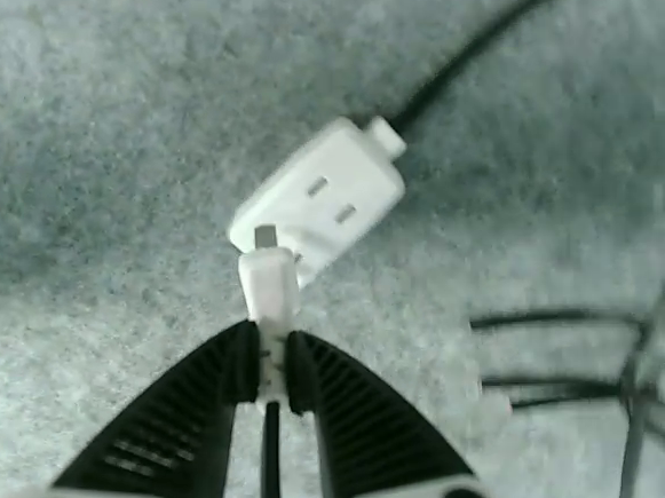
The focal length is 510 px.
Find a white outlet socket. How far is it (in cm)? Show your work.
Location: (324, 198)
Endpoints: (287, 159), (359, 237)
Size in pixels = √((359 − 287)² + (237 − 159)²) = 106 px
True size ≈ 3.3 cm
Depth = focal length × true size ÷ size in pixels = 510 × 3.3 ÷ 106 = 15.9 cm
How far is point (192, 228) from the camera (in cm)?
17.7
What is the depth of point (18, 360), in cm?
19.8
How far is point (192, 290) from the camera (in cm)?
18.7
